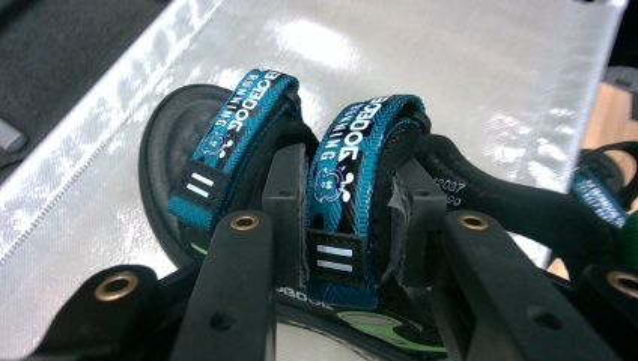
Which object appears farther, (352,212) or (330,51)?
(330,51)

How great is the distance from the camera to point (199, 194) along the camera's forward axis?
10.4cm

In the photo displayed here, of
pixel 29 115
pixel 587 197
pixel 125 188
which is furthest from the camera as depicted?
pixel 29 115

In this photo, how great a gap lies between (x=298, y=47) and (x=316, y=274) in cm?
16.8

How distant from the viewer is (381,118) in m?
0.095

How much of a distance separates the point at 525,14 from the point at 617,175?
233 millimetres

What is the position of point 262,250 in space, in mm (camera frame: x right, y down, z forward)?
(-12, 15, 69)

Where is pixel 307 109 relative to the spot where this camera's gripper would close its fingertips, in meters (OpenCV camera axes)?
(-0.012, -0.039, 0.092)

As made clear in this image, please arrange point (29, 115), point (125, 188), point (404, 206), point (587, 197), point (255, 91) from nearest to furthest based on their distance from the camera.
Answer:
point (404, 206) → point (255, 91) → point (125, 188) → point (587, 197) → point (29, 115)

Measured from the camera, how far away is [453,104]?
202 millimetres

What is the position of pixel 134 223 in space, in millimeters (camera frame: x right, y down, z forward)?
(-99, 23, 174)

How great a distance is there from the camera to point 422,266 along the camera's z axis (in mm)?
87

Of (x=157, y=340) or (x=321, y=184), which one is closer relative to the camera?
(x=157, y=340)

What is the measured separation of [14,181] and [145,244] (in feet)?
0.254

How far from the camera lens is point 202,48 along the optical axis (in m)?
0.210

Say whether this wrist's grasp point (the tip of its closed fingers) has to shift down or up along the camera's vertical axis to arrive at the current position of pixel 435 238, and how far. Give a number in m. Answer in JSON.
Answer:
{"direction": "down", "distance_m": 0.019}

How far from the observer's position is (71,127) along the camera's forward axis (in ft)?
0.604

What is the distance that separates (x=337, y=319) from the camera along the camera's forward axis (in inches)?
4.02

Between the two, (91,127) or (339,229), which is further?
(91,127)

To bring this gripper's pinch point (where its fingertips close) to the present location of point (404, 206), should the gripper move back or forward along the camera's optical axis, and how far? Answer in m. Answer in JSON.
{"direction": "back", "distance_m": 0.021}

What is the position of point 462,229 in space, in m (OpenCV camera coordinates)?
(0.033, 0.011, 0.075)

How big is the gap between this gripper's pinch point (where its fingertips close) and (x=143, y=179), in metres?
0.100

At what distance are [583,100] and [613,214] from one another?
0.495 feet

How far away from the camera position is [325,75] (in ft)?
0.684

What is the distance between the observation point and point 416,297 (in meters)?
0.094

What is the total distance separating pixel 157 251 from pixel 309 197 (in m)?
0.117

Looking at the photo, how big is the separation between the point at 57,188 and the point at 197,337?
0.579 ft
